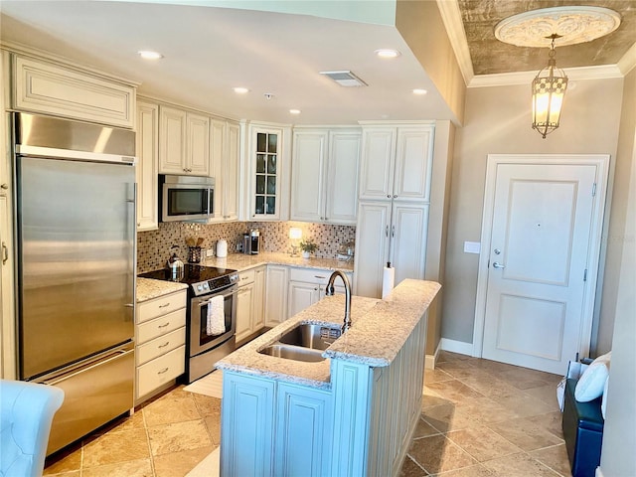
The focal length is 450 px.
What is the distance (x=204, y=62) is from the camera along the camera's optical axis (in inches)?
101

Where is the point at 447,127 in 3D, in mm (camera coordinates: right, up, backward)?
(1220, 1043, -4207)

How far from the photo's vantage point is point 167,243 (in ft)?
14.5

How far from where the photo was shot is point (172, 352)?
3688 millimetres

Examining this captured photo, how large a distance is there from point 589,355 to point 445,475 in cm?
244

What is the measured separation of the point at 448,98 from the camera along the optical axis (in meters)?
3.49

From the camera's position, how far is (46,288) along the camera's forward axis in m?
2.56

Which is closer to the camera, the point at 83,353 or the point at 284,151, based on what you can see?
the point at 83,353

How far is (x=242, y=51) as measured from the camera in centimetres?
233

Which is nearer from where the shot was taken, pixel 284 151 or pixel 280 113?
pixel 280 113

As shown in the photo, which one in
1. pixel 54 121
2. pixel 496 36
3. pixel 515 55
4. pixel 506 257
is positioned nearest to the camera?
pixel 54 121

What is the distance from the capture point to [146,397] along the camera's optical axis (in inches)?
138

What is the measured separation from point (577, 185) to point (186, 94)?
3.64 meters

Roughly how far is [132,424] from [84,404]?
473 mm

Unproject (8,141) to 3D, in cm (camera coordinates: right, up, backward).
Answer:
(-162, 51, -235)

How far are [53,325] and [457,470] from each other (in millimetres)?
2643

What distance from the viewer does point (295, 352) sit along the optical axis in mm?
2451

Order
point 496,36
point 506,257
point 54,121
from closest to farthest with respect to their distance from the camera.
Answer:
point 54,121 → point 496,36 → point 506,257

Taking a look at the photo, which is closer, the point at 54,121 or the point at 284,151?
the point at 54,121

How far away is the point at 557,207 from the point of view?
4.35 m

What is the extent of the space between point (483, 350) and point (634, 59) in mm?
3010

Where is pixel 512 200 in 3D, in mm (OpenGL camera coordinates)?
(1964, 387, -4520)

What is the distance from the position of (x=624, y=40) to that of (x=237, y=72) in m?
2.91
